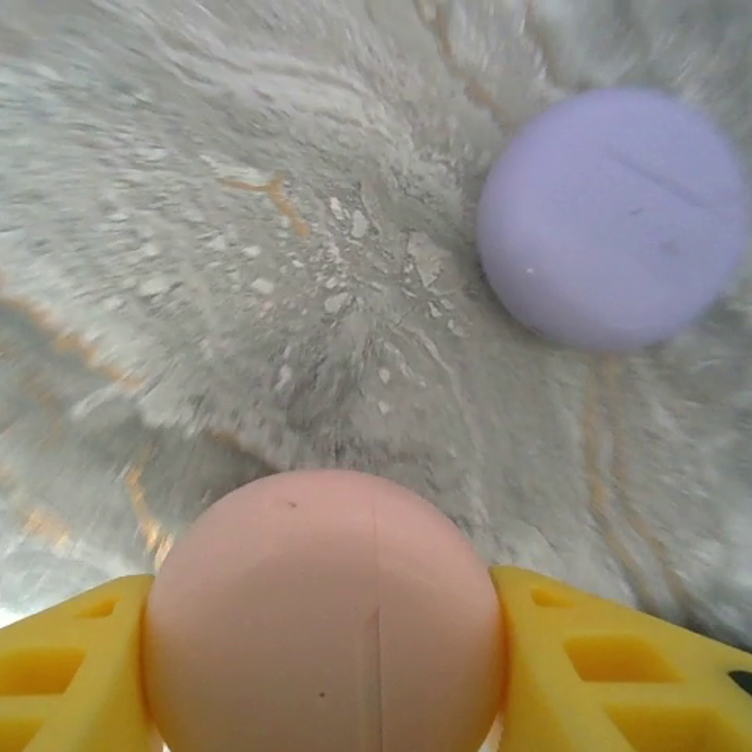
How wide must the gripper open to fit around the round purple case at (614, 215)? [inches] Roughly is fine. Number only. 2
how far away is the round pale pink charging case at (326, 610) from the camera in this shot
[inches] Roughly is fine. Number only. 3
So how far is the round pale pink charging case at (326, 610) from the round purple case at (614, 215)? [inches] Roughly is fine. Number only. 3
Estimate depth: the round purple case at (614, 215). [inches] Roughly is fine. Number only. 4
